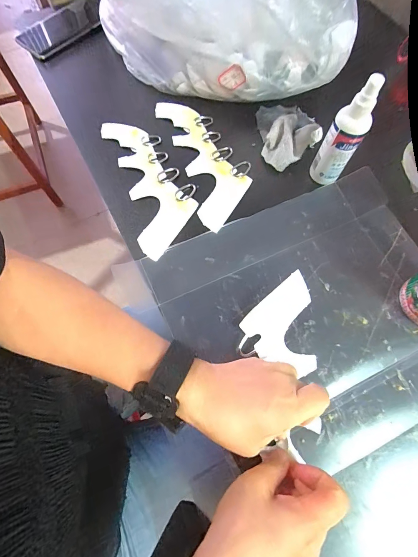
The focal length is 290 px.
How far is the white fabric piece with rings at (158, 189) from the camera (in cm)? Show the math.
Edge pixels: (109, 122), (156, 261)
Actual span ≈ 19.3 cm
Apparent span = √((156 − 109)² + (261 − 122)²) = 147 px
Distance = focal length × actual span ÷ apparent span = 290 × 19.3 ÷ 147 = 38.1 cm
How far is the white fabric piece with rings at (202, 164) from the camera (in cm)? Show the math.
Edge pixels: (160, 102), (216, 233)
Actual span ≈ 19.4 cm
Apparent span = √((216 − 160)² + (233 − 102)²) = 142 px
Distance = focal length × actual span ÷ apparent span = 290 × 19.4 ÷ 142 = 39.6 cm
